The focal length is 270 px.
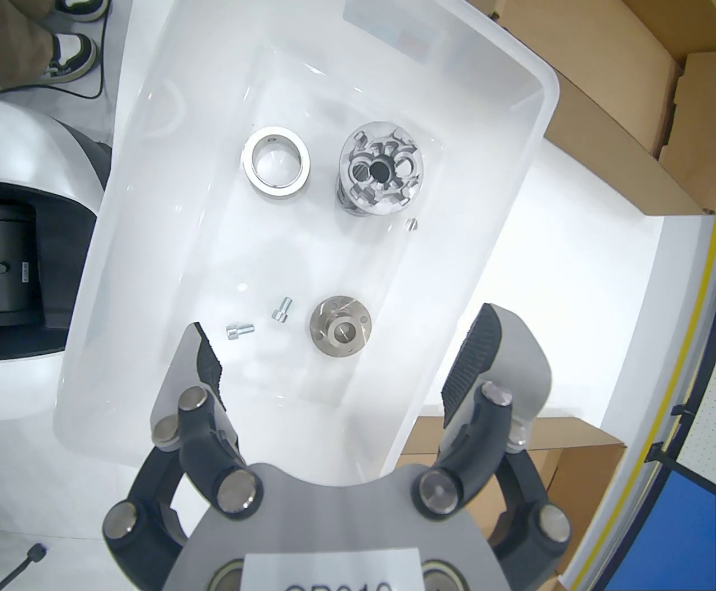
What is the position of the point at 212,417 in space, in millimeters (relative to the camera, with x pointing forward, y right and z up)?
(76, -39, -36)

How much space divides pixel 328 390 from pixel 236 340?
94 mm

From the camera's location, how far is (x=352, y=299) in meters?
0.238

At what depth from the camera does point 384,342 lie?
9.80 inches

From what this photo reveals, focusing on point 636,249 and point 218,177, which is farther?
point 636,249

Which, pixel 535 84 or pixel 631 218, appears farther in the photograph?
pixel 631 218

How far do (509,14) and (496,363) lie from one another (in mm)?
335

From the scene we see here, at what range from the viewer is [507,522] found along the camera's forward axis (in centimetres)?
6.5

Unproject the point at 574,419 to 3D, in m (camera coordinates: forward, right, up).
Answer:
(0.313, 0.276, -0.157)

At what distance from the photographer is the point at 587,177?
0.275 metres

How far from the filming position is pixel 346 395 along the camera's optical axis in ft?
0.833

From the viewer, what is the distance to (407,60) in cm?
16.8

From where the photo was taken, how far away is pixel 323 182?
0.731ft

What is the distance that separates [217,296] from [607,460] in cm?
45.9

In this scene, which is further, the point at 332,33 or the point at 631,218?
the point at 631,218

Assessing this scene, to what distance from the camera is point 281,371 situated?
0.785 ft

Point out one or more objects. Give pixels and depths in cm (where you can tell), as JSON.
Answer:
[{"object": "flanged bushing", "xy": [341, 330], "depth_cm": 22.9}, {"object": "clear plastic bin", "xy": [168, 252]}, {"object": "plain ring", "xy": [274, 162]}, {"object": "slotted hub", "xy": [381, 169], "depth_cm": 16.9}, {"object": "tiny screw", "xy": [412, 223], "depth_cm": 24.6}]

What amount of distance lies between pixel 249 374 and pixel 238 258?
100 millimetres
